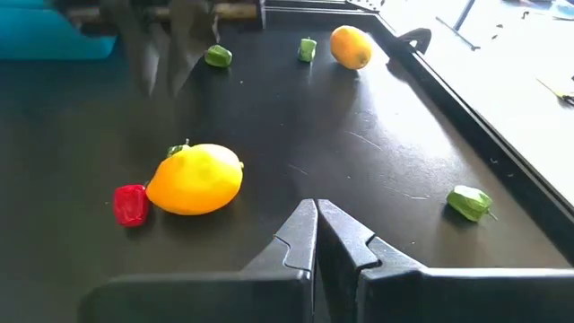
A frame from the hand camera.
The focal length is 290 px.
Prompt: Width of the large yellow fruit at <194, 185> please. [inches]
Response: 2.8

